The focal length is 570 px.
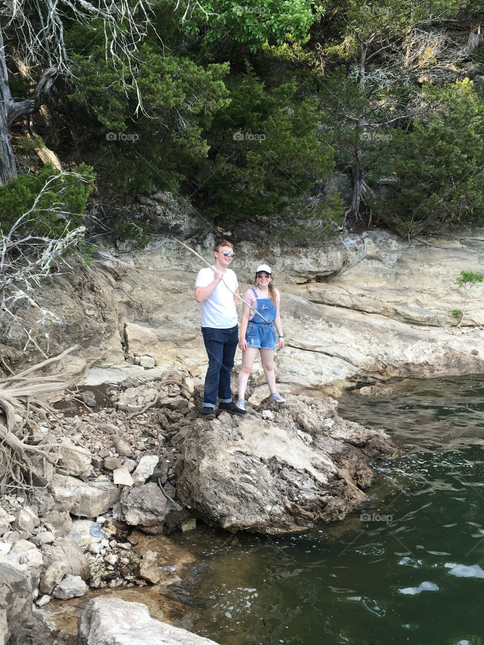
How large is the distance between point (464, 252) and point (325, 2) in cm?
643

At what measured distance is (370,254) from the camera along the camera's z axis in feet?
45.2

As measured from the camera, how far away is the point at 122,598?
4.60 meters

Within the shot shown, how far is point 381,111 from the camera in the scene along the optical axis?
45.8 feet

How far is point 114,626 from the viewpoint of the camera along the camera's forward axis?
3145 millimetres

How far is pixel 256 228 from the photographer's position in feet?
42.7

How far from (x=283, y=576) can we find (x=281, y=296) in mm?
7318

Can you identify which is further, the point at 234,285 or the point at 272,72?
the point at 272,72

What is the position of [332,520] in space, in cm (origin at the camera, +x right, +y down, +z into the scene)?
(92, 201, 572)

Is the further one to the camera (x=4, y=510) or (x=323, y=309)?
(x=323, y=309)

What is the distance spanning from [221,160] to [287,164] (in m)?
1.34

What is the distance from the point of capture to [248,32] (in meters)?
11.3

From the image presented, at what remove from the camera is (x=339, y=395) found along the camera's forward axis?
951 centimetres

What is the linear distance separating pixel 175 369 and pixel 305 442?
2757 mm

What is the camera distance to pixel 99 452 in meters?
6.48

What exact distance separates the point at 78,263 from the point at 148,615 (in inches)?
272

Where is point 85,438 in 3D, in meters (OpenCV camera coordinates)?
(-1.84, 1.37, 6.66)

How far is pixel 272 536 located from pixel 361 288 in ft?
26.8

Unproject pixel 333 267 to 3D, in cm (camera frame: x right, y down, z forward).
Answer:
(210, -125, 1322)

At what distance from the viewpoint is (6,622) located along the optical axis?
3.28 m

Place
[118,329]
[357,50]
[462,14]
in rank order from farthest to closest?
[462,14], [357,50], [118,329]

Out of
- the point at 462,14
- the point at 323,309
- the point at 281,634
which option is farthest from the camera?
the point at 462,14

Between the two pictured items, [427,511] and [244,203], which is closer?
[427,511]
